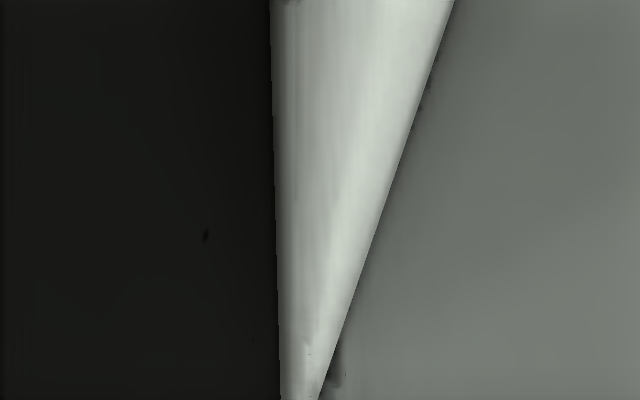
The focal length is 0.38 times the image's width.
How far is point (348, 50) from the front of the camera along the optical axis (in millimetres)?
158

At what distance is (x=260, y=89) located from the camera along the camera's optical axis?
0.15 metres

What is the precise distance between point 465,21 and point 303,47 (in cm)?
8.8

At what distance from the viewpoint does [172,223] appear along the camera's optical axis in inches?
3.33

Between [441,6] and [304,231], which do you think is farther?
[304,231]

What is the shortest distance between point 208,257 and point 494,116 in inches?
4.89

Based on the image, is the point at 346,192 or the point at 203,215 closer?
the point at 203,215

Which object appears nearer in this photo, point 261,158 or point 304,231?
point 261,158

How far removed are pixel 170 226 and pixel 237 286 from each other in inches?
3.73

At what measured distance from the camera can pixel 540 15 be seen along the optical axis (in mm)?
72

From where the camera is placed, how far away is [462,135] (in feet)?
0.35

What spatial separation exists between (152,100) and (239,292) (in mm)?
137

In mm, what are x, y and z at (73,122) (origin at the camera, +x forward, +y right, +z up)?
(48, -46, 14)

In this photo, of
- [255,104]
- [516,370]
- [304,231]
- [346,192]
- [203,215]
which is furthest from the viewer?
[304,231]

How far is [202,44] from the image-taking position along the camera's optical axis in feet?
0.28

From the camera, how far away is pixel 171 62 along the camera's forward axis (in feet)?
0.24

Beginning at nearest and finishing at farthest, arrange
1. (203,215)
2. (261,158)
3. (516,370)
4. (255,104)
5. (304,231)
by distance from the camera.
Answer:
(516,370) < (203,215) < (255,104) < (261,158) < (304,231)

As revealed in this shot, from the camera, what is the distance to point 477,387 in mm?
76

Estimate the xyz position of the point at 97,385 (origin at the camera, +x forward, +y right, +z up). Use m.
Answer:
(0.063, -0.054, -0.045)

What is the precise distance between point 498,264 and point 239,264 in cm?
13.7

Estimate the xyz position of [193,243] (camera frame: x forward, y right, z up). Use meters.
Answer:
(0.100, -0.049, -0.017)

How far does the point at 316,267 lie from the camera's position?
307 mm

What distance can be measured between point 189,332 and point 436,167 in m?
0.14
